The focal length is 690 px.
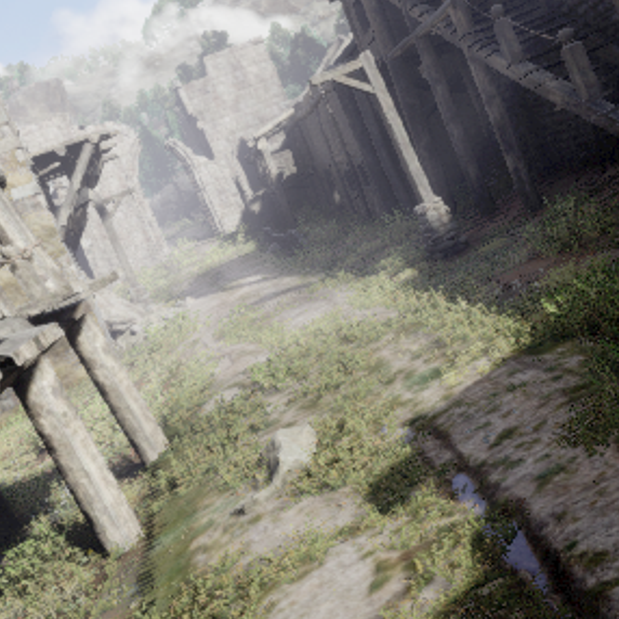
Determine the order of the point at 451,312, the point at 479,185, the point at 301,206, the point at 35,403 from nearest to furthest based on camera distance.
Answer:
the point at 35,403 < the point at 451,312 < the point at 479,185 < the point at 301,206

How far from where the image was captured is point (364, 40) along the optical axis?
2025 centimetres

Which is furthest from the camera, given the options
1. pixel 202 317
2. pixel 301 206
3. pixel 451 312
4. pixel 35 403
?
pixel 301 206

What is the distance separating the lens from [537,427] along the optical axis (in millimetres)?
5562

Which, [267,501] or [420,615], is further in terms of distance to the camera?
[267,501]

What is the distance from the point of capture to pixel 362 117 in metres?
24.0

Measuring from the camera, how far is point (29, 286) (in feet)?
29.7

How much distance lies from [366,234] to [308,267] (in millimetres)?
3170

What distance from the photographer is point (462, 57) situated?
63.3 feet

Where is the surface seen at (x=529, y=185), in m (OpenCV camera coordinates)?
(4.97, -2.82, 14.94)

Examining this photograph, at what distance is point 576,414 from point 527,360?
1913 mm

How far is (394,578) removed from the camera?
4.65 meters

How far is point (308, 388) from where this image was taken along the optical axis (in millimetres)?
9593

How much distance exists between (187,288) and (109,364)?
18716 mm

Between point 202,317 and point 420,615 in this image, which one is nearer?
point 420,615

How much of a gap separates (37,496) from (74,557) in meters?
3.91

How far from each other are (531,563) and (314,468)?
2908 mm

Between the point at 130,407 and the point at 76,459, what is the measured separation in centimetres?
248

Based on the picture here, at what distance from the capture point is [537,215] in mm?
14656

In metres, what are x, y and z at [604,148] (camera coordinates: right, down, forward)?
(6.83, -3.72, 15.01)

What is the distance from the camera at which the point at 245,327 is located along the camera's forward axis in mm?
16594

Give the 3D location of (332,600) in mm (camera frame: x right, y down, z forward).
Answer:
(175, 1768, 4752)

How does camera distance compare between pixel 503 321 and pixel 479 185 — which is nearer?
pixel 503 321
